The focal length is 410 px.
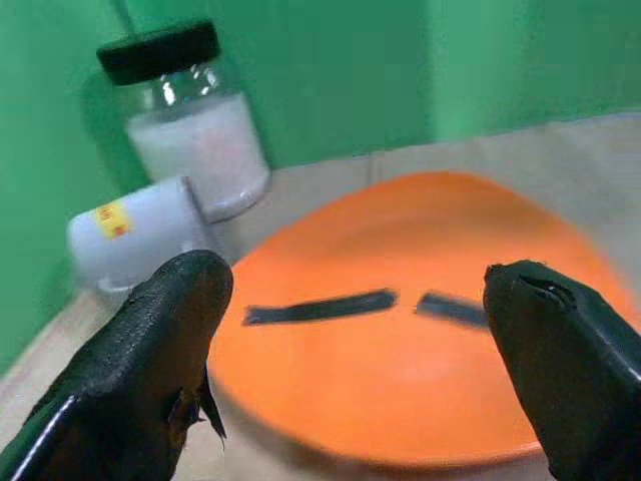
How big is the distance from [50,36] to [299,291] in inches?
11.14

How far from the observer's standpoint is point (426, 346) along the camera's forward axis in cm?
22.5

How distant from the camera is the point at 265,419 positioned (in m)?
0.196

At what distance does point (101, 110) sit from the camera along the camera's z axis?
360 mm

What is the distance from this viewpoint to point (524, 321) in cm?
8.2

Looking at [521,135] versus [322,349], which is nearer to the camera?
[322,349]

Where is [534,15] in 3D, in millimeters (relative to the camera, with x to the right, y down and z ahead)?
(189, -201, 365)

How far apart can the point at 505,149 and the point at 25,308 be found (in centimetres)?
42.6

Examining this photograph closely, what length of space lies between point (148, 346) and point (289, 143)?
1.310 ft

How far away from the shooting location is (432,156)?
42.4 cm

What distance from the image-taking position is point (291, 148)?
0.447m

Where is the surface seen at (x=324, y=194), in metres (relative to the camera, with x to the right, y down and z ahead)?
(0.000, -0.044, 0.406)

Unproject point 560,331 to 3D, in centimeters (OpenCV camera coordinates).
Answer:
(4.1, 1.6, 7.1)

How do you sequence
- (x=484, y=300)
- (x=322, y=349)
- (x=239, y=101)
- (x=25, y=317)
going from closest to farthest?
(x=484, y=300) < (x=322, y=349) < (x=25, y=317) < (x=239, y=101)

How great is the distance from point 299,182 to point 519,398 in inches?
14.27

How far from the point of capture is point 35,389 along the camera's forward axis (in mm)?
257

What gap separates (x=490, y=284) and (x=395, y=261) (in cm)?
19.1

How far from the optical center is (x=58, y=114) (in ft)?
1.052

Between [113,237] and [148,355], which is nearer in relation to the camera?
[148,355]

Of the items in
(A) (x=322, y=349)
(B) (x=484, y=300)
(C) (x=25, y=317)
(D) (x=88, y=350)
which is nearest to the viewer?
(D) (x=88, y=350)

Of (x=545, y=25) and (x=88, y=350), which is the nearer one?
(x=88, y=350)

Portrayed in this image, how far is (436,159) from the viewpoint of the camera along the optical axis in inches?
16.53

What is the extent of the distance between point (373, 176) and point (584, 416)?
1.190ft
